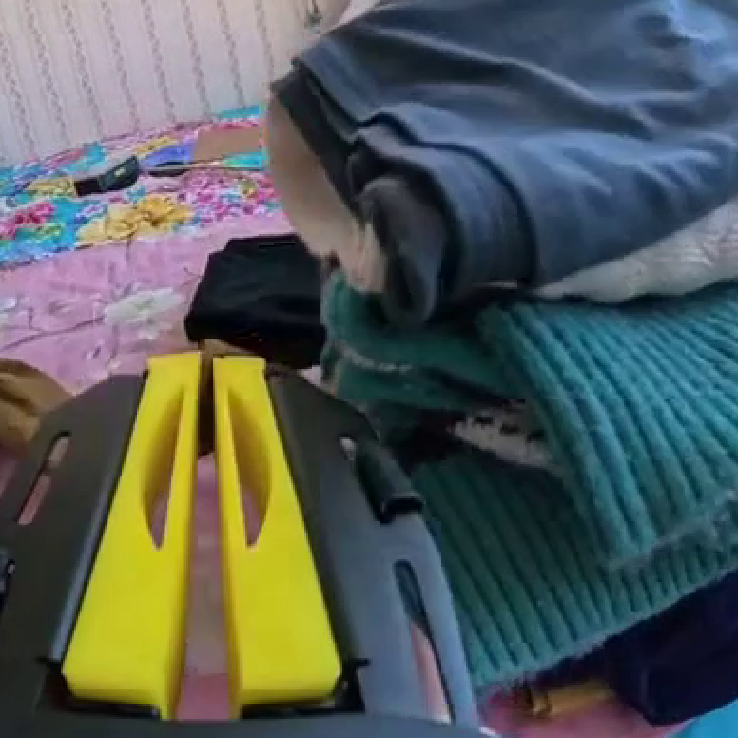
Query: Is the point at (12,96) set back farther from the camera than the point at (645,94)? Write 1 for yes and 0 for no.
Result: 1
Query: Tell me how far into the scene the point at (605,255) sits, measured from the camera. Round it.
Result: 16 cm
Query: i need the depth for the point at (320,181)
Round it.
Result: 24 cm
Query: Say which is nearer to the lens: the point at (504,132) or the point at (19,67).
Result: The point at (504,132)
